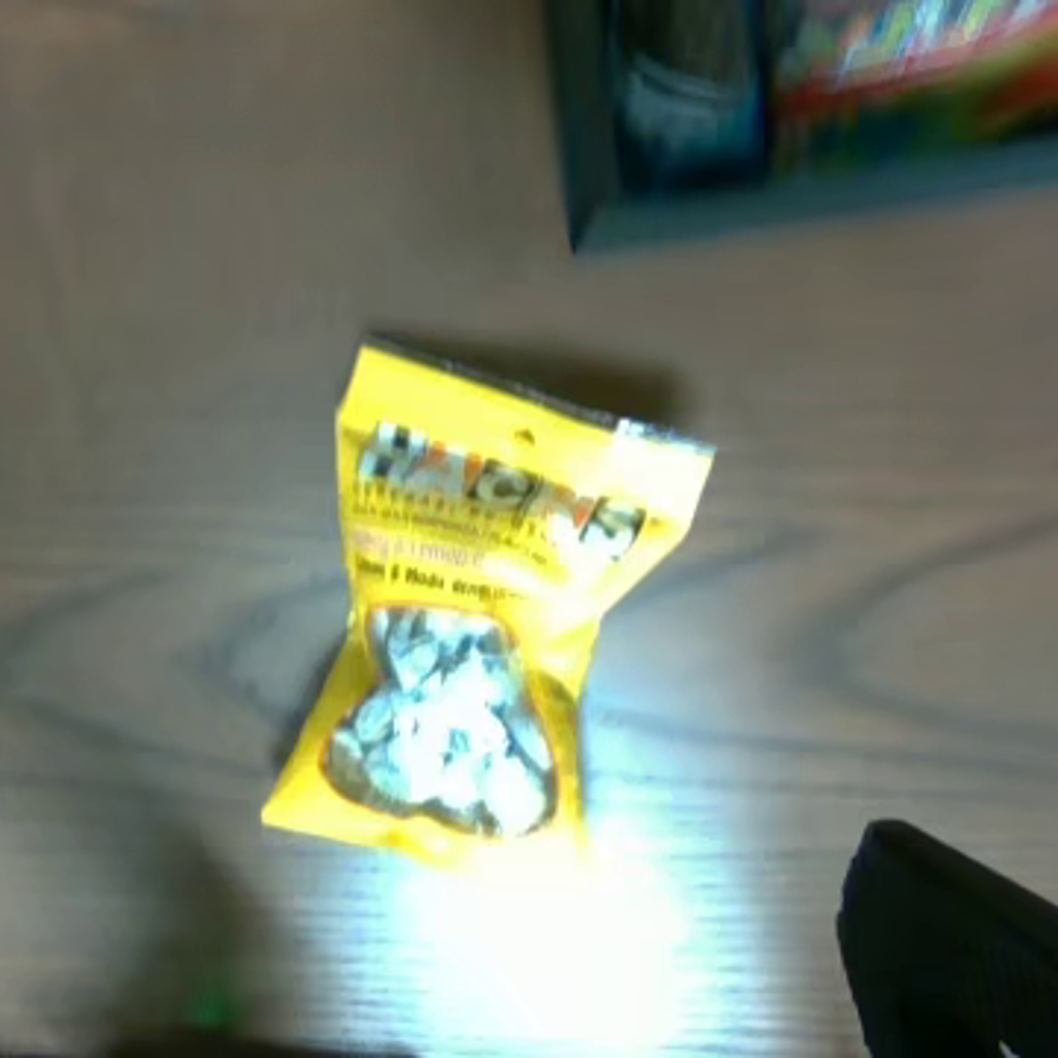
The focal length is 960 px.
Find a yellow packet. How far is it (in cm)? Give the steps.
Position in the image: (521, 498)
Edge pixels: (398, 848), (538, 393)
Span in pixels = √((538 − 398)² + (848 − 393)²) = 476 px
Actual span ≈ 15.2 cm
Depth = focal length × actual span / span in pixels = 960 × 15.2 / 476 = 30.7 cm
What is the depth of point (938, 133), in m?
0.265
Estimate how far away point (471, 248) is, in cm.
30.7
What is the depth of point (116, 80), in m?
0.310
